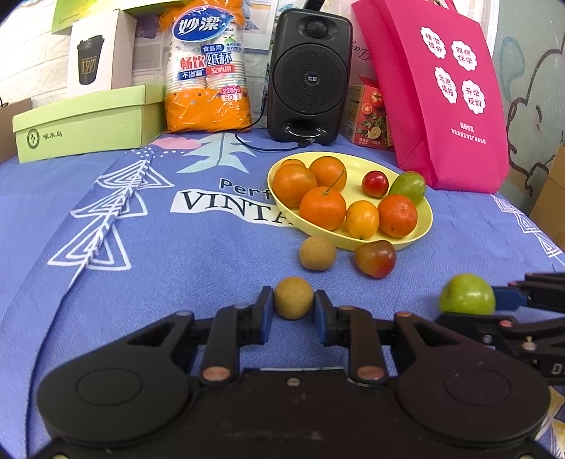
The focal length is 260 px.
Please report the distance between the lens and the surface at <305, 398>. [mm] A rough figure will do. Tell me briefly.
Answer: I'd say 51 mm.
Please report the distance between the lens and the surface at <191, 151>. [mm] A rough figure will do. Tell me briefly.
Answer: I'd say 338 mm.
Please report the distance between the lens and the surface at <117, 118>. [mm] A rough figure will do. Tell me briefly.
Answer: I'd say 290 mm.
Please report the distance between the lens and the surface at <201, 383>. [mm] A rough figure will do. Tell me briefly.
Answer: I'd say 56 mm.
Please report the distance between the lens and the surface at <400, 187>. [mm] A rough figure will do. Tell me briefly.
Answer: I'd say 277 mm.
